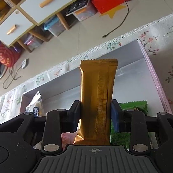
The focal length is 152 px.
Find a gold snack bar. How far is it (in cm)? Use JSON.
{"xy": [97, 95], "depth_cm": 12.3}
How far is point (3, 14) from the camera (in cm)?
99.3
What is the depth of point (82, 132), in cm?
12.4
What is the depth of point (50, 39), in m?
1.182
